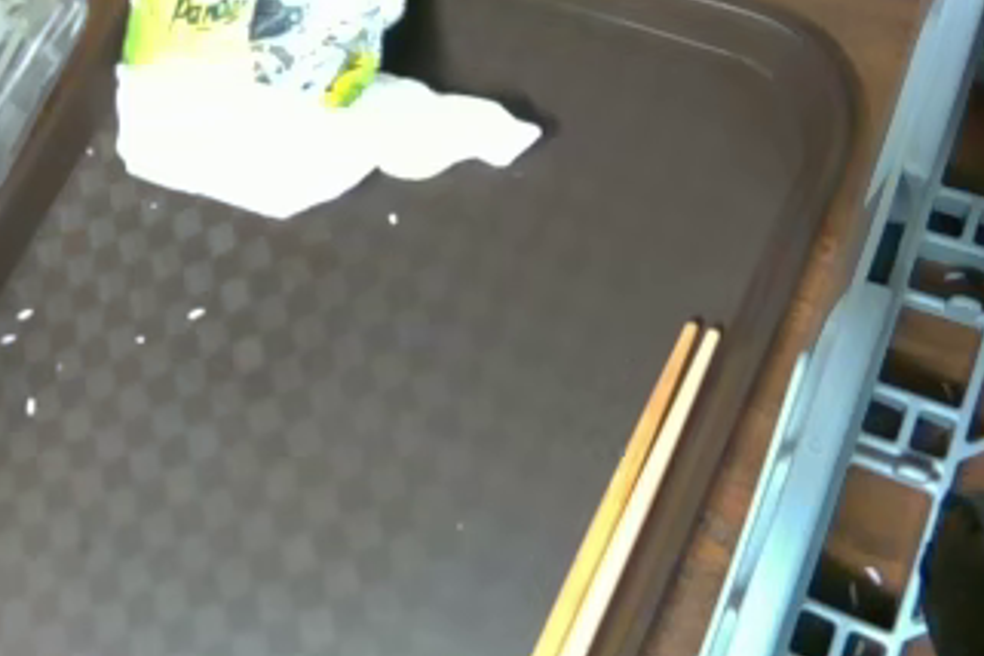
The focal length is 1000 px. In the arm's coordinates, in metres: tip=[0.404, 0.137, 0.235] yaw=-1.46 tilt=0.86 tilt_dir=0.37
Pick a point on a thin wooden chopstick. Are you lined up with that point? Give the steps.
Thin wooden chopstick: pixel (608, 510)
Spot straight below the gripper: (641, 615)
Gap right in the image ≈ -0.008 m
Gap up in the image ≈ 0.031 m
Image right, in the arm's axes = (cos(yaw), sin(yaw)) = (cos(-1.46), sin(-1.46)) = (0.111, -0.994)
Image up, in the arm's axes = (-sin(yaw), cos(yaw)) = (0.994, 0.111)
Move = gap right · image right + gap up · image up = -0.008 · (0.111, -0.994) + 0.031 · (0.994, 0.111) = (0.030, 0.011) m
Target = tip + move = (0.404, 0.137) + (0.030, 0.011) = (0.434, 0.148) m
Distance to move = √(0.030² + 0.011²) = 0.032 m
Lined up (within 0.02 m)? 0.032 ≥ 0.02, so no
